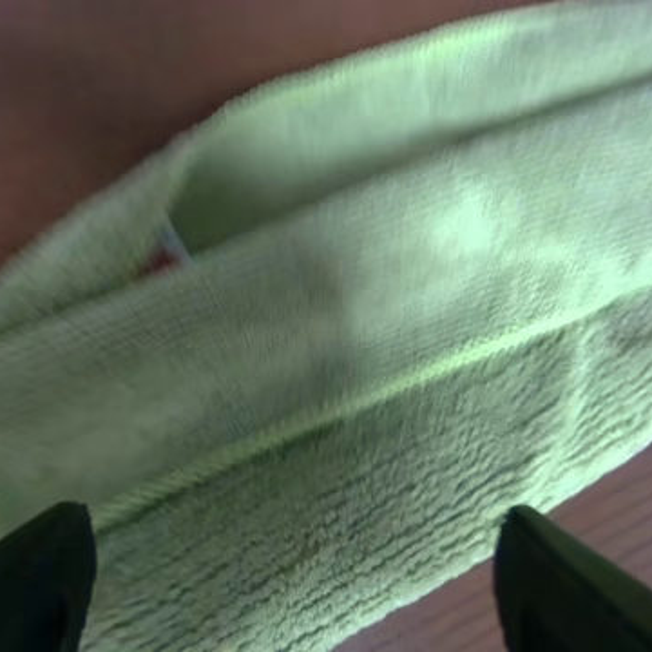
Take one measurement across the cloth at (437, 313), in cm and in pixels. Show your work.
Real span ≈ 13.2 cm
Endpoints: (279, 82), (564, 499)
Span in the image = sqrt((564 - 279)^2 + (499 - 82)^2) = 505 px
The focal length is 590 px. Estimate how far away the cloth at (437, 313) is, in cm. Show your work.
Distance = focal length * real span / span in the image = 590 * 13.2 / 505 = 15.4 cm
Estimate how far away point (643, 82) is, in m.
0.187
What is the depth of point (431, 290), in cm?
14.6
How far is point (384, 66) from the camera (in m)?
0.174
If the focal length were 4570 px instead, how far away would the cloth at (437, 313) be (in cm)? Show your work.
Distance = focal length * real span / span in the image = 4570 * 13.2 / 505 = 119.5 cm
